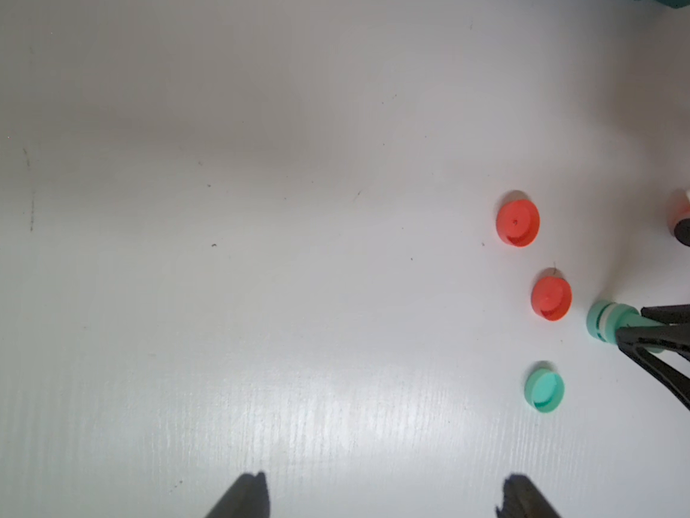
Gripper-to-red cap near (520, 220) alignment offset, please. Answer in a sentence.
To point right at the red cap near (520, 220), I need to shift 0.082 m right and 0.002 m up.
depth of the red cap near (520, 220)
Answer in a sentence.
Looking through the camera, the red cap near (520, 220) is about 0.244 m away.
